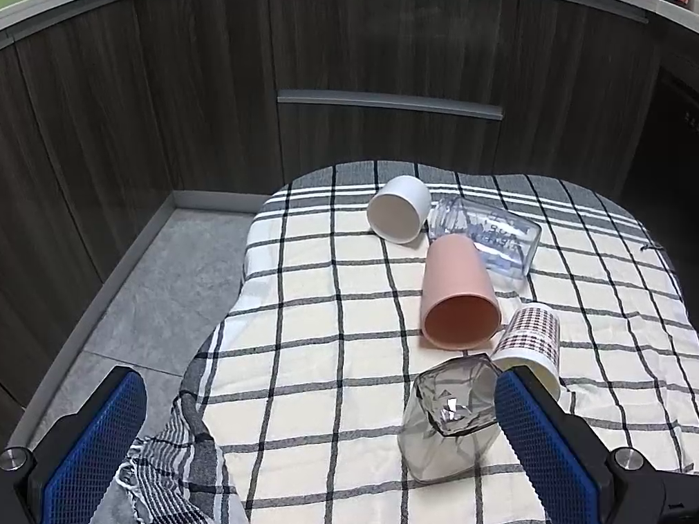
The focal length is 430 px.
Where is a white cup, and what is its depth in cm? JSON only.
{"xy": [399, 209], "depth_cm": 49.1}
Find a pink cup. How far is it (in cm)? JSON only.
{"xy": [461, 315], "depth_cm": 39.8}
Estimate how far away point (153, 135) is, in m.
1.20
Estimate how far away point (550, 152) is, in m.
1.03
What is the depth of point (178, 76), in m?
1.10
